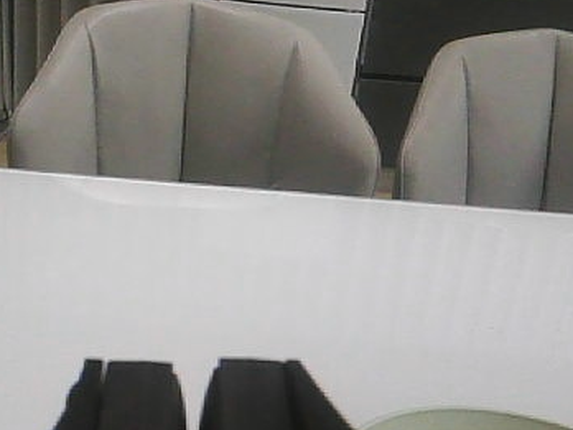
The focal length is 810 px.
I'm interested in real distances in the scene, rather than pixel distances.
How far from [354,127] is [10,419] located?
756mm

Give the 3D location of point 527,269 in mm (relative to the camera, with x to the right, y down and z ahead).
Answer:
(216, 50, 765)

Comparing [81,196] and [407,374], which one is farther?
[81,196]

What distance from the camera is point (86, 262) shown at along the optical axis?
25.81 inches

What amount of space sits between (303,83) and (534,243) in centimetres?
43.2

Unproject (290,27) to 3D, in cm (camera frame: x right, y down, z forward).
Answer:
(0.5, -27.3, 118.9)

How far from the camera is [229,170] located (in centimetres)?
116.9

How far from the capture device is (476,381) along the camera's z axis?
553mm

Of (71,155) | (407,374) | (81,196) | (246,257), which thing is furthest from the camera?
(71,155)

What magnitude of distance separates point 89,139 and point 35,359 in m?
0.632

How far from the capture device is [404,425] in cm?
44.0

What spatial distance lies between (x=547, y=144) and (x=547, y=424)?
0.864 metres

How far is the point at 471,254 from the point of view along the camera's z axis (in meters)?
0.785

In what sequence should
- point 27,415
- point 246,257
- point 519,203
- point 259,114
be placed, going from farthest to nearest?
point 519,203 → point 259,114 → point 246,257 → point 27,415

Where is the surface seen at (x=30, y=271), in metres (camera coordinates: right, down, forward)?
(-0.205, 0.045, 0.628)

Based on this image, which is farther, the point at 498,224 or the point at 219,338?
the point at 498,224

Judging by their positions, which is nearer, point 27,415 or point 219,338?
point 27,415

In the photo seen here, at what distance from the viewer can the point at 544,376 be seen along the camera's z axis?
1.879 ft

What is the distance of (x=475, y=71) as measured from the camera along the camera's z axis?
1.213 meters

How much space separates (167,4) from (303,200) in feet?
1.470

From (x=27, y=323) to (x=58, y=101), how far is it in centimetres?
56.3

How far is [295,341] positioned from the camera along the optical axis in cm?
57.3

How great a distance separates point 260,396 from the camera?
106mm
